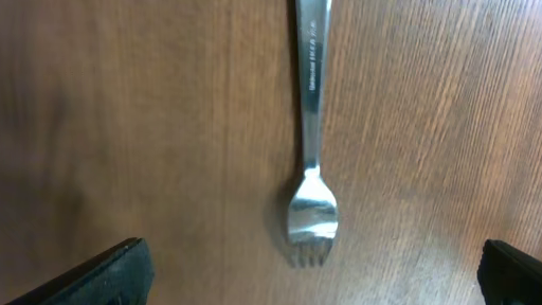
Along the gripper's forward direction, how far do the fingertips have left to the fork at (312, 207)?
~0.082 m

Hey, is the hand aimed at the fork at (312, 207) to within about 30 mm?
no

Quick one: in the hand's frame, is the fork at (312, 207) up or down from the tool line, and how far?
down 0.045 m

